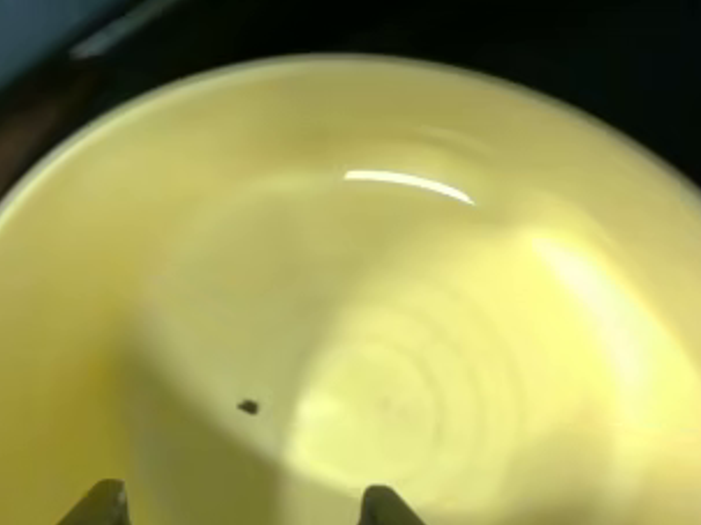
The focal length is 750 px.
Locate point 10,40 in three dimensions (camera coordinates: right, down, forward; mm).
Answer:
(-67, -44, 138)

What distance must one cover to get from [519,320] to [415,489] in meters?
0.036

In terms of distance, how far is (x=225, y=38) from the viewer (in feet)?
0.435

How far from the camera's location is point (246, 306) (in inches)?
4.98

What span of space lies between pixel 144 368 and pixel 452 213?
5.8 centimetres

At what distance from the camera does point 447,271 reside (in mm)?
121

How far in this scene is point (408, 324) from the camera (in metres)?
0.126

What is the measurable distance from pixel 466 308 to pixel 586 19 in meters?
0.050

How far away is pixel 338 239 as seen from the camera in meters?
0.121

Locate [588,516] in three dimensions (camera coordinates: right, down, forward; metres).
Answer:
(0.037, 0.040, 0.126)

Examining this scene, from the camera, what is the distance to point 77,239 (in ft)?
0.345

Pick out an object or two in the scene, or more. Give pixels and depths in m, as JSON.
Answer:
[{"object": "small yellow bowl", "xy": [422, 341], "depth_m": 0.126}]

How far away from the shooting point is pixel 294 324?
0.128m

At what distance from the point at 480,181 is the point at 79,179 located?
0.182 feet

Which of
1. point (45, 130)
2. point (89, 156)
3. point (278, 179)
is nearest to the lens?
point (89, 156)

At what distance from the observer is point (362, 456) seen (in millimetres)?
134

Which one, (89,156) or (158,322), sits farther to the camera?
(158,322)

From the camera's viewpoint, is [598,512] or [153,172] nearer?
[153,172]
